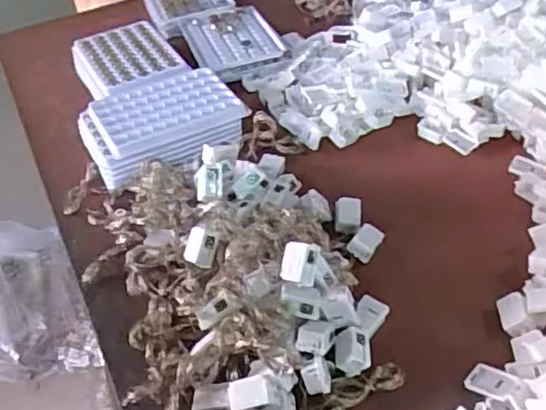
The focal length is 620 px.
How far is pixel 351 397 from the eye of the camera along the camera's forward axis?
0.37 m

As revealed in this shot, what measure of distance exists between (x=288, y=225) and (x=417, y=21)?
0.35 metres

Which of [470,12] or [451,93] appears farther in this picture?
[470,12]

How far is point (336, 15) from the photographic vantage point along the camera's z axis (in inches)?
29.47

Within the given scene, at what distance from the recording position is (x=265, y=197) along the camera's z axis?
0.47 metres

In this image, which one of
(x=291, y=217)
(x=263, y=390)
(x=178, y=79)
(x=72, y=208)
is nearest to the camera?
(x=263, y=390)

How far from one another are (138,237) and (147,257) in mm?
24

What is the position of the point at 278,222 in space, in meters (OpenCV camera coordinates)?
(0.004, 0.012, 0.437)

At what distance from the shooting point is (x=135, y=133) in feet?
1.79

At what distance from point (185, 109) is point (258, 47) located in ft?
0.49

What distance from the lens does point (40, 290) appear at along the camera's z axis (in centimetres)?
130.0

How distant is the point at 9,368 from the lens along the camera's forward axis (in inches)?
47.62

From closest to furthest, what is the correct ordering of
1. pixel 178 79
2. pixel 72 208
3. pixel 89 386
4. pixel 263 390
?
pixel 263 390 < pixel 72 208 < pixel 178 79 < pixel 89 386

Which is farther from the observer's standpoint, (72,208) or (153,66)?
(153,66)

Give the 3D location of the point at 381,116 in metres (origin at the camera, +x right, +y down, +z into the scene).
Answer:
(0.101, -0.082, 0.571)

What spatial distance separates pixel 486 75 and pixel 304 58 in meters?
0.19

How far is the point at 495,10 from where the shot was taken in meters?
0.61

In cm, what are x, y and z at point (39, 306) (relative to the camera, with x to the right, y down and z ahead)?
(-47.0, 20.5, 125.2)

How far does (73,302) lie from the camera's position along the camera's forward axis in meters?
1.26

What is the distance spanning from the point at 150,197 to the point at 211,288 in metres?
0.11

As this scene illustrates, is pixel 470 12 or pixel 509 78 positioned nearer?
pixel 509 78

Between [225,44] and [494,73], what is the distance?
292mm

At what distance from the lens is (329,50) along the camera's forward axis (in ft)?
2.21
